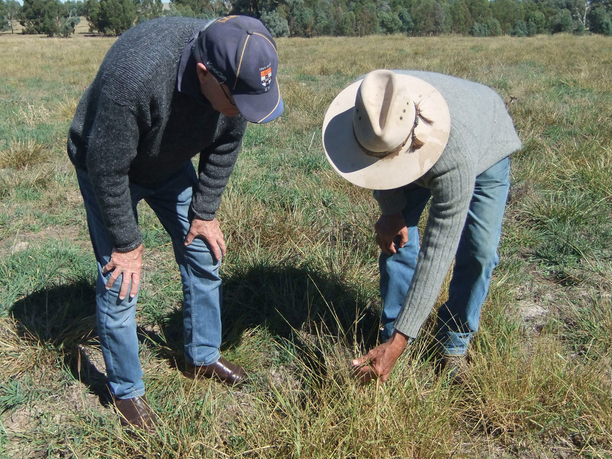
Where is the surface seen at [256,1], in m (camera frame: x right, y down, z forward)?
(-4.19, -19.15, 40.79)

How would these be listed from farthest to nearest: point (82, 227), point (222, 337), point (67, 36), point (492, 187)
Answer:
point (67, 36), point (82, 227), point (222, 337), point (492, 187)

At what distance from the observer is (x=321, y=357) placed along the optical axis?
7.68ft

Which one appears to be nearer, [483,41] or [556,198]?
[556,198]

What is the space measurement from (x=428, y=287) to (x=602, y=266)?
2107 millimetres

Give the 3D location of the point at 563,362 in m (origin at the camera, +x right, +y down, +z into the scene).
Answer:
(1.08, 0.56, 2.08)

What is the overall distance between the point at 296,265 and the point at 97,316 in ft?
4.51

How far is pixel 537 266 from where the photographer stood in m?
3.27

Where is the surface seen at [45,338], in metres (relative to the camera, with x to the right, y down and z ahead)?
(-1.35, 0.56, 2.47)

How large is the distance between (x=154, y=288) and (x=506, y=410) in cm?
206

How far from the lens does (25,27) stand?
63.8 meters

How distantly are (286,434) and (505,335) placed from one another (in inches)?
44.0

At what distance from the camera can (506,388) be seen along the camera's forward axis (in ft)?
6.64

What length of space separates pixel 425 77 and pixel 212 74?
35.0 inches

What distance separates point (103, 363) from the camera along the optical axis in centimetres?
250

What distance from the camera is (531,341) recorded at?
2437mm

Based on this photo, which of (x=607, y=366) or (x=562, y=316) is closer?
(x=607, y=366)

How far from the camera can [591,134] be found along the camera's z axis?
5.38m

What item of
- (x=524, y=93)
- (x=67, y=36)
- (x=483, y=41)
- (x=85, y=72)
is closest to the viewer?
(x=524, y=93)

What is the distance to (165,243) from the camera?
352cm

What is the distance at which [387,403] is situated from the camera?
180cm

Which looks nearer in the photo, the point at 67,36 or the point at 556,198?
the point at 556,198

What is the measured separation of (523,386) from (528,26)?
202 ft
